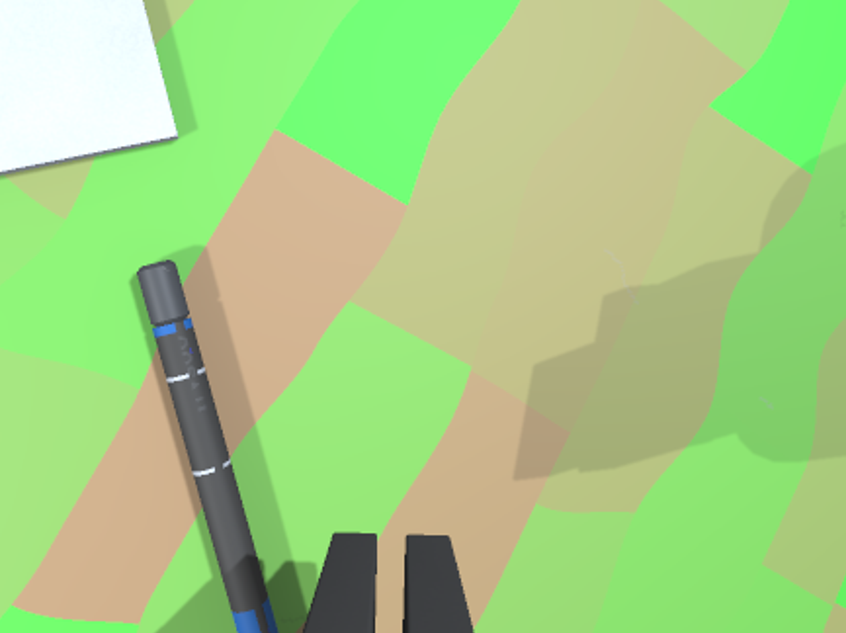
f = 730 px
horizontal and vertical end effector correction for the tile ... 3.1 in to the left, 3.9 in up
TCP to the pen along tool axis ... 1.2 in
approach-axis distance from the gripper tips to the tile ... 1.6 in
finger-to-spot at pixel (602, 180) gap ... 4.4 in
forward gripper travel left to the spot at pixel (157, 211) ... 1.8 in
